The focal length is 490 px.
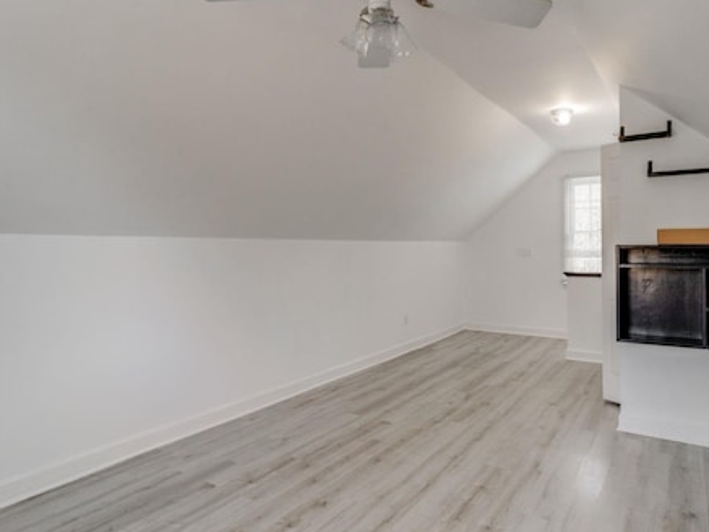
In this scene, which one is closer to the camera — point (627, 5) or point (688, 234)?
point (627, 5)

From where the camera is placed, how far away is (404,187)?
14.2 feet

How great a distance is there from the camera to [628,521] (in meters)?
2.14

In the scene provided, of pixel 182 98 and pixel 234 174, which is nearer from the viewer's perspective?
pixel 182 98

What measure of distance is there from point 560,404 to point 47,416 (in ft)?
11.2

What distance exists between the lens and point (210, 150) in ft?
8.90

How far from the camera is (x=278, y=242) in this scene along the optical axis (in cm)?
403

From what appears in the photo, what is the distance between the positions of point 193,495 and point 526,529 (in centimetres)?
164

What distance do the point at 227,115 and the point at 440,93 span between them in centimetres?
154

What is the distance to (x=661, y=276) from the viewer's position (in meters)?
3.00

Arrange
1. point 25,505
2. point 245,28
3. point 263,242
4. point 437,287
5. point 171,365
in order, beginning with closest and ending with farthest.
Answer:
1. point 245,28
2. point 25,505
3. point 171,365
4. point 263,242
5. point 437,287

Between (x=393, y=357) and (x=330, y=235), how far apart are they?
5.63 feet

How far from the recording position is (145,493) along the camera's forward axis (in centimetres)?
263

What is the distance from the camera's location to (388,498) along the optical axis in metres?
2.45

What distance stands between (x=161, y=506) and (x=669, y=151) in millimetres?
3595

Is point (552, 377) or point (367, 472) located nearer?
point (367, 472)

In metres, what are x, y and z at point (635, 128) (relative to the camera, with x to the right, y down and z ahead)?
(1.89, -0.92, 3.10)

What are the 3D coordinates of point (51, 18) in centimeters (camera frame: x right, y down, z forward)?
(-106, -87, 179)

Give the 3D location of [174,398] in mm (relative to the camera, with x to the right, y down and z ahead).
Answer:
(-1170, 866, 3328)

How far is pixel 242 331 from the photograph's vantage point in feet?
12.3

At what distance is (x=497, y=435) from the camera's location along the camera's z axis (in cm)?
318

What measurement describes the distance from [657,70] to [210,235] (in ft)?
9.48

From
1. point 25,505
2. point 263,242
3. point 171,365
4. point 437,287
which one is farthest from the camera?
point 437,287
